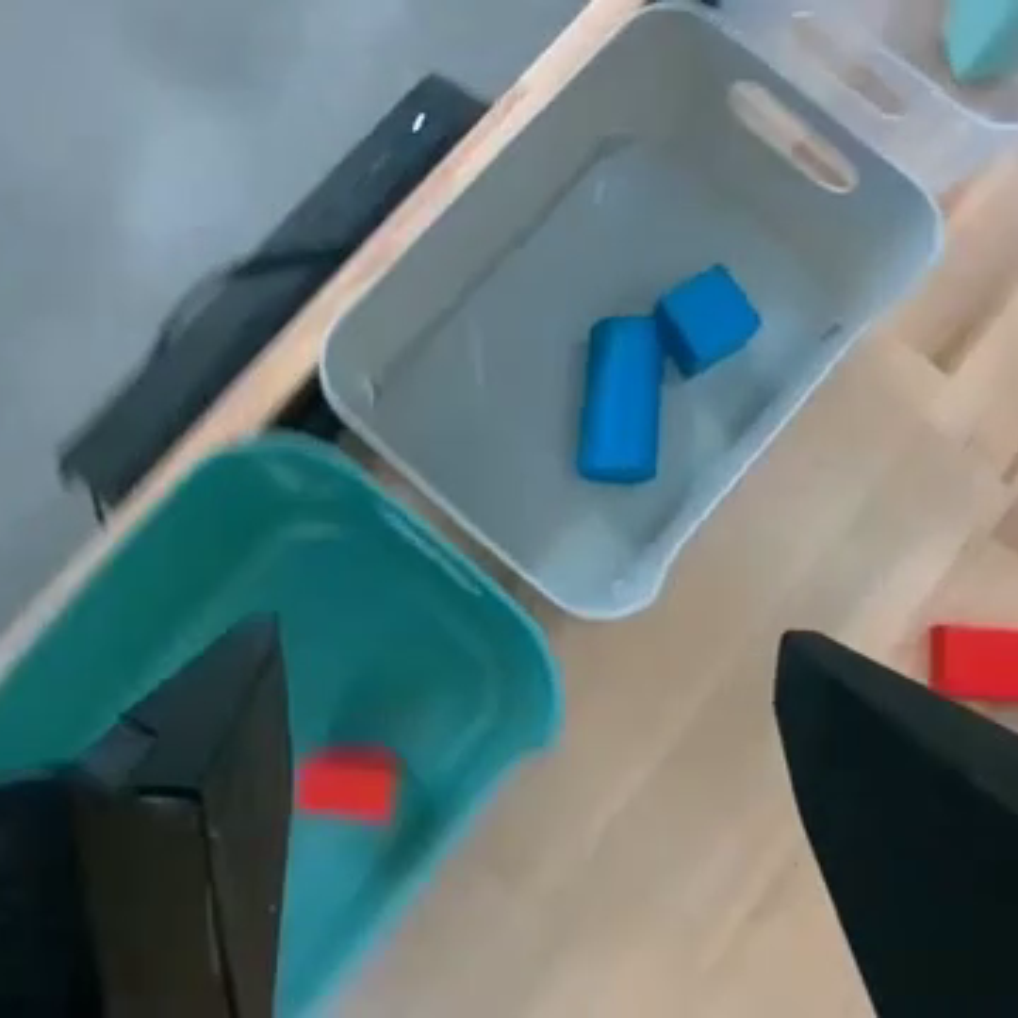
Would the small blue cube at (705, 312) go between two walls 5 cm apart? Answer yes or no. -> Yes.
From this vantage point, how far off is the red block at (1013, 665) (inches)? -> The depth is 14.1 in.
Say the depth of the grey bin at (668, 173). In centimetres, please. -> Roughly 39.2 cm.
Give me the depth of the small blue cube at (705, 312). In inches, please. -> 14.0 in.
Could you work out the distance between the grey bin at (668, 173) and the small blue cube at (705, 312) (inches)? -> My estimate is 3.1 in.
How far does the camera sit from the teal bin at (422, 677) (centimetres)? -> Approximately 35.8 cm.
